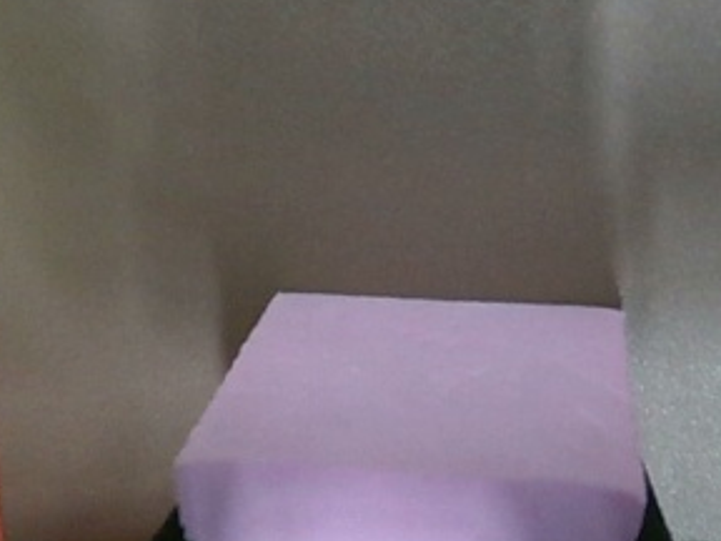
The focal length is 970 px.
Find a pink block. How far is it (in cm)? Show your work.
Pixel: (414, 477)
Edge pixels: (184, 512), (642, 512)
Apparent size = 642 - 184 = 458 px
True size ≈ 5.8 cm
Distance from the camera = focal length · true size / apparent size = 970 · 5.8 / 458 = 12.3 cm
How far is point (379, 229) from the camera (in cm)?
17.6
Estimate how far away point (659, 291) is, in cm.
17.6
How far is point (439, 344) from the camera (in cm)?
15.6
